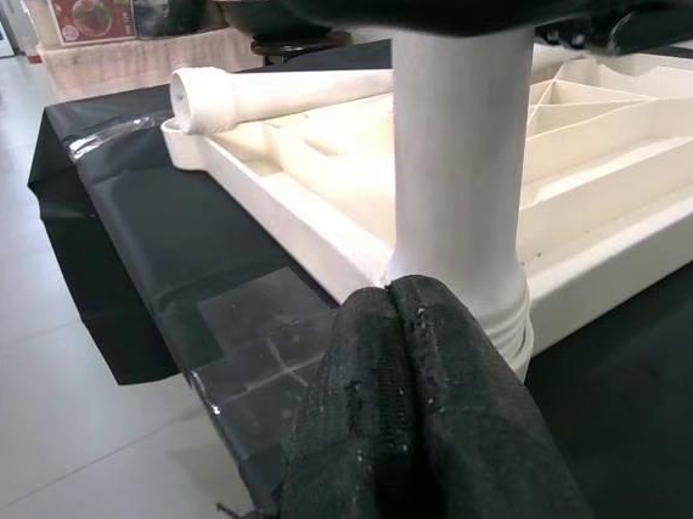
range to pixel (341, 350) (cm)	7.0
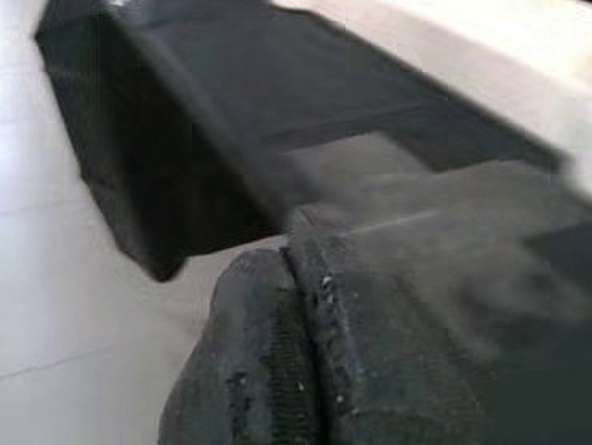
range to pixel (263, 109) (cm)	32.5
